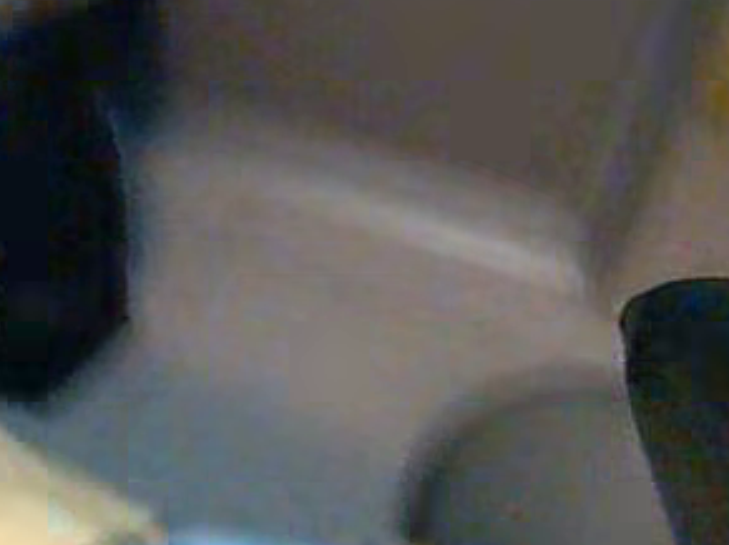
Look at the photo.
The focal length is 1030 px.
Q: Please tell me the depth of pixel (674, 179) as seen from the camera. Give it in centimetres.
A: Estimated at 108.6 cm.
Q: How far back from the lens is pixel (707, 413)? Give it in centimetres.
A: Estimated at 9.3 cm.
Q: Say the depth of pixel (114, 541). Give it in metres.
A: The depth is 0.245 m.
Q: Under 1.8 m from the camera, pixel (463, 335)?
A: Yes.
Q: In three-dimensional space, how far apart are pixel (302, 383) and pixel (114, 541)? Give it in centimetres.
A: I'd say 73.5 cm.
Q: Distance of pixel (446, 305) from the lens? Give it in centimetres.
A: Maybe 103.6 cm.
